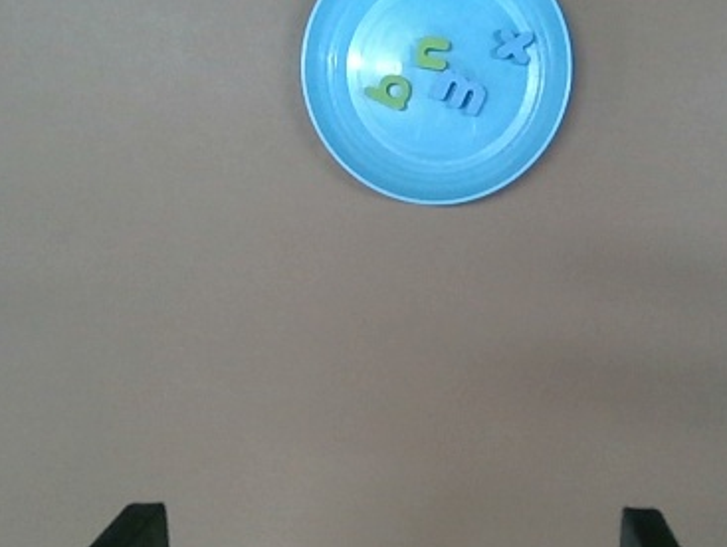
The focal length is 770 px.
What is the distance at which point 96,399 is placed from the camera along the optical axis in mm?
661

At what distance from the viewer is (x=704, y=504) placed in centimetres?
61.8

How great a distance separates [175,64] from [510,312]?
0.325m

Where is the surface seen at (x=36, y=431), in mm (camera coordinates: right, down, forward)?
(-271, 132, 672)

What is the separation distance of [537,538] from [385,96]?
1.265 ft

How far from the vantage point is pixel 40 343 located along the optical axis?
658 millimetres

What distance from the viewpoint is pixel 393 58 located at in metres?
0.579

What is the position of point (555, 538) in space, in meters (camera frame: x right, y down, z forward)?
(0.162, 0.223, 0.638)

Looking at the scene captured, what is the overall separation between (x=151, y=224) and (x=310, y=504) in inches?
10.44

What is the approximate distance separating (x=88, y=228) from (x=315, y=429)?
0.244 metres

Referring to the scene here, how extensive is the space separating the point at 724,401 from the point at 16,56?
0.624m

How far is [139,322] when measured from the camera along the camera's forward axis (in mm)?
645

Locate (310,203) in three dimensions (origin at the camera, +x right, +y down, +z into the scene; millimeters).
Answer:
(-41, -56, 612)

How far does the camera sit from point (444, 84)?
22.71 inches

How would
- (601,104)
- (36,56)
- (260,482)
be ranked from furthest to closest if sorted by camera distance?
(260,482) → (36,56) → (601,104)

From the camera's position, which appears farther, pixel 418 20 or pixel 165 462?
pixel 165 462

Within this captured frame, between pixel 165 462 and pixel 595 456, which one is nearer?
pixel 595 456

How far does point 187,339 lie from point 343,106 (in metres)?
0.229

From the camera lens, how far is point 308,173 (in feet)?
1.995

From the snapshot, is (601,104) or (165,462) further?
(165,462)

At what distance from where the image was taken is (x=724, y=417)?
604mm

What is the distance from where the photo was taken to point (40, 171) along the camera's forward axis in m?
0.632

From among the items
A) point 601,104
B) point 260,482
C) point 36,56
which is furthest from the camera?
point 260,482
